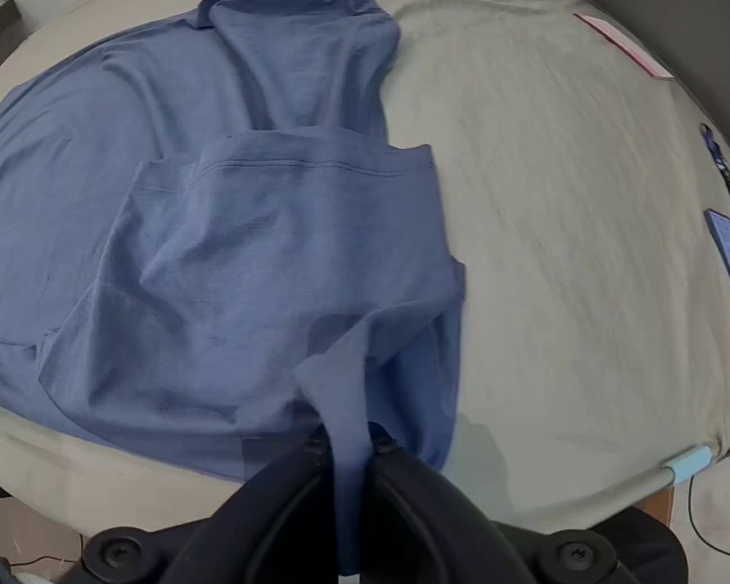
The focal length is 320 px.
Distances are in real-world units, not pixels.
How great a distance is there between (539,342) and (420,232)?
8.3 cm

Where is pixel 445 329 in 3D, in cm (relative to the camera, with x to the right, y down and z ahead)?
(3.8, 1.8, 14.5)

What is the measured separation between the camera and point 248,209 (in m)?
0.150

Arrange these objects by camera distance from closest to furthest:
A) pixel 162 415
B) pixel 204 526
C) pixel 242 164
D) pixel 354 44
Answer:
pixel 204 526, pixel 162 415, pixel 242 164, pixel 354 44

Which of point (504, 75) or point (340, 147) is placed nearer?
point (340, 147)

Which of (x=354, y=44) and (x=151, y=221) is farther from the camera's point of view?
(x=354, y=44)

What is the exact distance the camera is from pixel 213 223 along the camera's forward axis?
144 millimetres

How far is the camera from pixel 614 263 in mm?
160

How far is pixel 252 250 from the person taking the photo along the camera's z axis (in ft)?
0.486

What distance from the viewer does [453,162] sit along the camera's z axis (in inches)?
7.05

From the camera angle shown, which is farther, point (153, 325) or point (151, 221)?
point (151, 221)

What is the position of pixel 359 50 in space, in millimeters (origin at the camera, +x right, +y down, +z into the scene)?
(-3, -197, 213)

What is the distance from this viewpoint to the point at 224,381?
12.7 cm

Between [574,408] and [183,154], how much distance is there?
27.5 centimetres

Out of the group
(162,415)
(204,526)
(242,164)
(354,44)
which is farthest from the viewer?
(354,44)

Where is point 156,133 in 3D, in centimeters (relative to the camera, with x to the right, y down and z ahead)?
(-15.0, -11.5, 18.0)

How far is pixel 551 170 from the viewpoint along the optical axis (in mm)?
184

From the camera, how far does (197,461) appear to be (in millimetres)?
121

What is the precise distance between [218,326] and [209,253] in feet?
0.122

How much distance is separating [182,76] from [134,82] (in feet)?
0.187

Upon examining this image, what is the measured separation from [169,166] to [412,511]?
216mm

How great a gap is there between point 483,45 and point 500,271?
10.38 inches

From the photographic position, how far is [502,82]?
221mm
